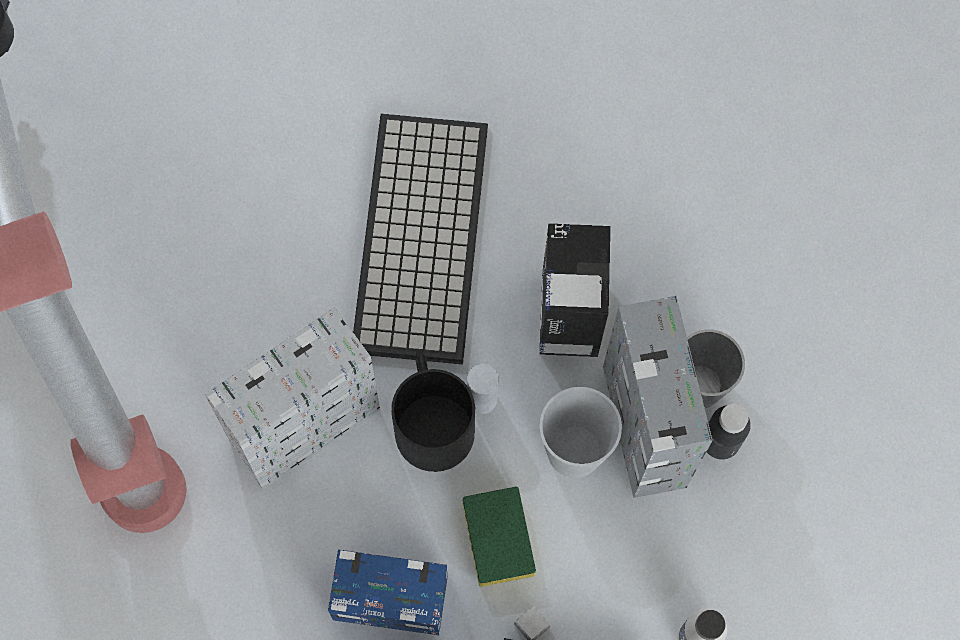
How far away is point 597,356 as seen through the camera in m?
2.044

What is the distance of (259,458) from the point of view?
1878 millimetres

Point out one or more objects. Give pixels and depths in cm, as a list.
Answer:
- block [532,624]: 192.7 cm
- mug [433,418]: 201.9 cm

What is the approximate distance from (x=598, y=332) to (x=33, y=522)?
66.8 cm

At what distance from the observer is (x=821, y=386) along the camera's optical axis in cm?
203.8

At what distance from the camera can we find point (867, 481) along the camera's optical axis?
2004mm

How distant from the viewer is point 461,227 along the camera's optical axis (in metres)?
2.077

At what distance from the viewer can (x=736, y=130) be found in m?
2.137

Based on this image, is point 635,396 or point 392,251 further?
point 392,251

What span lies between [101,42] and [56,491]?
56.1cm

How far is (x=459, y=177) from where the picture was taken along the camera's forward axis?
82.67 inches

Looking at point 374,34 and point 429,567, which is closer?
point 429,567

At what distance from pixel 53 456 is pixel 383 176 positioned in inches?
19.73

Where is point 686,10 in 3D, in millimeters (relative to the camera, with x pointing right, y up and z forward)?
(256, 383, 2186)

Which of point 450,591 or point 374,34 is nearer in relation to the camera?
point 450,591

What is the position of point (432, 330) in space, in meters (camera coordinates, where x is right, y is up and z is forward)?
(-0.055, -0.012, 2.038)

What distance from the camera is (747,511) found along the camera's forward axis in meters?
1.992

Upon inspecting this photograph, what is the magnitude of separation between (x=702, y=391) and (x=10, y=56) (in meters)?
0.932
